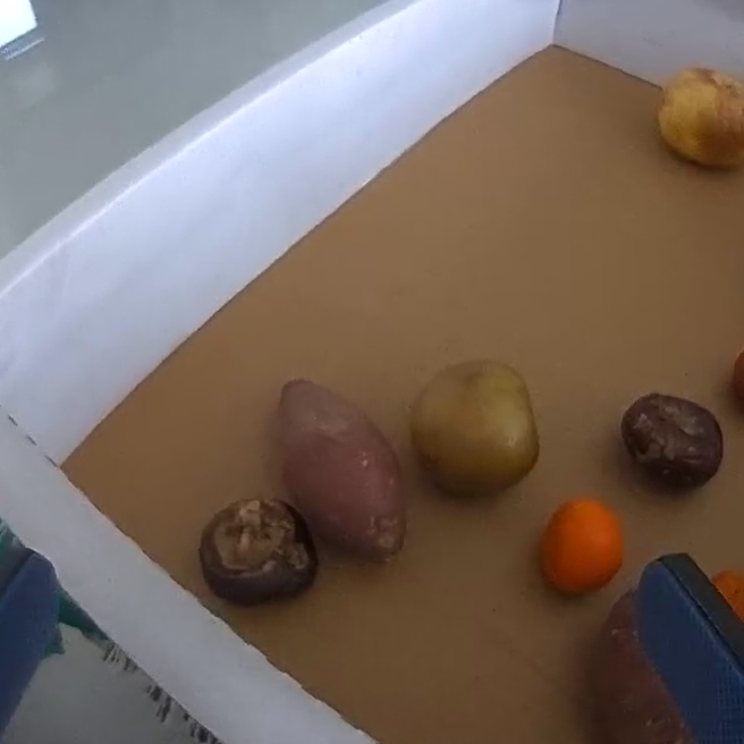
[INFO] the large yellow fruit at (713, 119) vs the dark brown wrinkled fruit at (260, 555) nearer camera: dark brown wrinkled fruit
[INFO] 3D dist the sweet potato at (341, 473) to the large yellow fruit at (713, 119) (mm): 297
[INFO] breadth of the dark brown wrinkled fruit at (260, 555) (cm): 4
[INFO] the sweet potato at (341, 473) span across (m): 0.04
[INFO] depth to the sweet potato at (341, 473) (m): 0.23
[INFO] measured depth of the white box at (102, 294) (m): 0.25
